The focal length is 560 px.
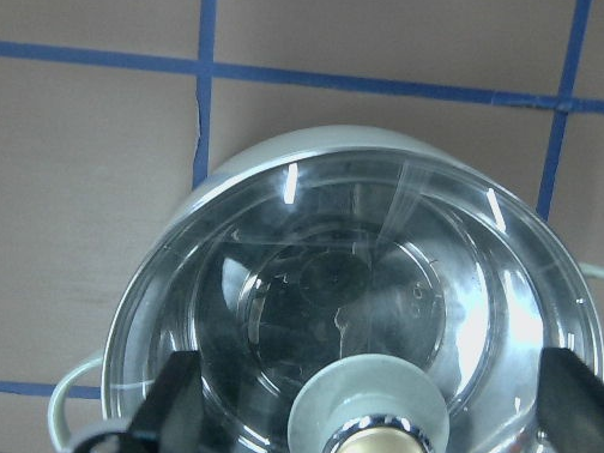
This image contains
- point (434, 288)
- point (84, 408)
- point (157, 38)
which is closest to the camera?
point (434, 288)

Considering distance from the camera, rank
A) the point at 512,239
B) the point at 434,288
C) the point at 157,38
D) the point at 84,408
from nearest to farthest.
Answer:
the point at 512,239, the point at 434,288, the point at 157,38, the point at 84,408

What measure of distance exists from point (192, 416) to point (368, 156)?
149mm

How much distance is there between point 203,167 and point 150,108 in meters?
0.050

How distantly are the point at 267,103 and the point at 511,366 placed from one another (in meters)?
0.221

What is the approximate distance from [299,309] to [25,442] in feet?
0.788

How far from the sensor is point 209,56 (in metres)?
0.365

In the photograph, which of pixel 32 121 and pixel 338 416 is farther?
pixel 32 121

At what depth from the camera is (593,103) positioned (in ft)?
1.222

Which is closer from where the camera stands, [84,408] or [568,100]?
[568,100]

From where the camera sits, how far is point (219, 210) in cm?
25.7

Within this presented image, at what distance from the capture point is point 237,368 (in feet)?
1.177

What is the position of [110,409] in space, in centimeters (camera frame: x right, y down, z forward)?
(-9.0, 8.6, 26.9)

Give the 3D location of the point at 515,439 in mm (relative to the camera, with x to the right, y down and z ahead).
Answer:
(115, 115, 295)

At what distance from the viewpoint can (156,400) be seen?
12.0cm

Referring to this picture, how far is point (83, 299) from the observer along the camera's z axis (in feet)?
1.313

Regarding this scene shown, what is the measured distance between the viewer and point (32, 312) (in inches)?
15.82

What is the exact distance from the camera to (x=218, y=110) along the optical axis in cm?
37.2

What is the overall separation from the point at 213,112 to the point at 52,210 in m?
0.128

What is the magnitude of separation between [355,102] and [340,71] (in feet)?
0.073

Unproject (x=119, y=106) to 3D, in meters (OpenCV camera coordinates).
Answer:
(-0.119, -0.078, 0.371)

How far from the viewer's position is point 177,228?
25.4 centimetres

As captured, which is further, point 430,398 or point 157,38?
point 157,38
